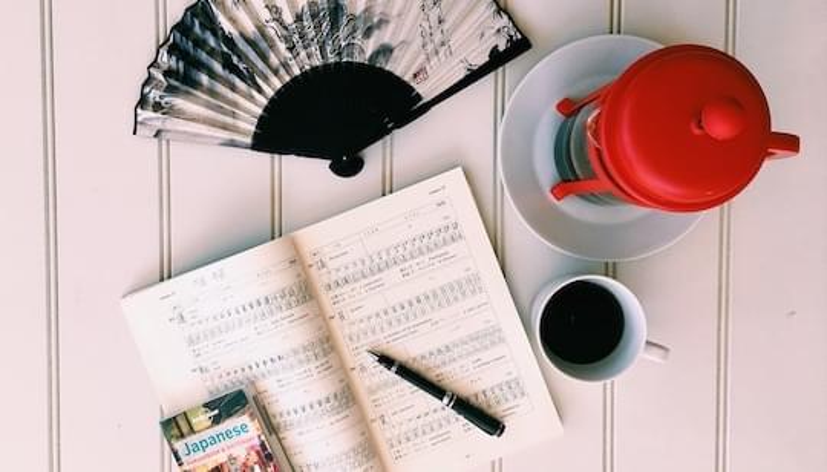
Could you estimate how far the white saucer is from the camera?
Roughly 101.7 centimeters
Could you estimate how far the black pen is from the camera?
Roughly 102.5 centimeters
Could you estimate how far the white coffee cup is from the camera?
Roughly 99.3 centimeters
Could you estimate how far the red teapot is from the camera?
Roughly 87.2 centimeters
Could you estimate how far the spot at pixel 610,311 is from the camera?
Roughly 100.6 centimeters
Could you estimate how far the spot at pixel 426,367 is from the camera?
Roughly 103.9 centimeters
